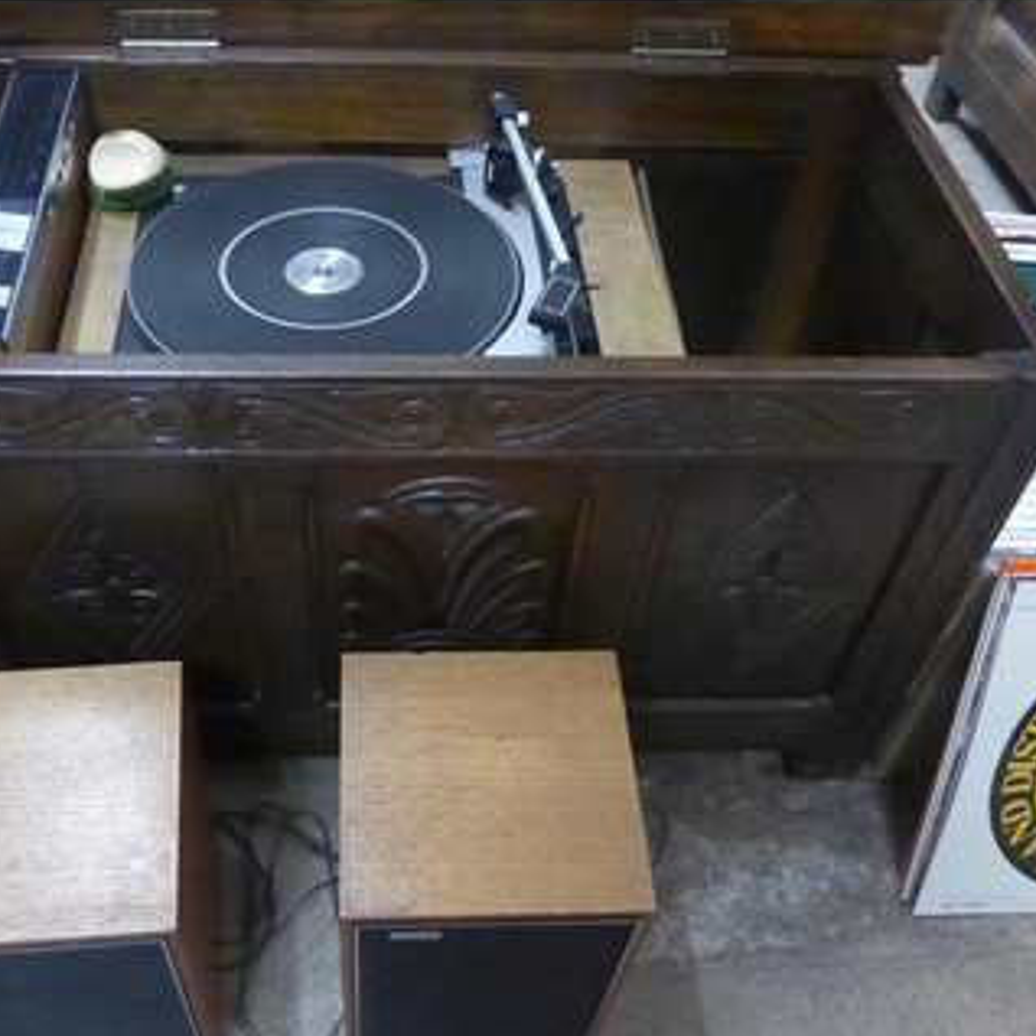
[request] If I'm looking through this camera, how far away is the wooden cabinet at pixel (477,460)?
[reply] Roughly 106 cm.
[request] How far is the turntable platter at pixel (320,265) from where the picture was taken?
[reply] I'd estimate 117 cm.
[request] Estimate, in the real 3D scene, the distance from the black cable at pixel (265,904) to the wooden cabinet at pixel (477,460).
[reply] Roughly 45 cm in a straight line.
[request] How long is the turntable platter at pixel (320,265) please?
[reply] I'd put the turntable platter at pixel (320,265) at 30 cm.
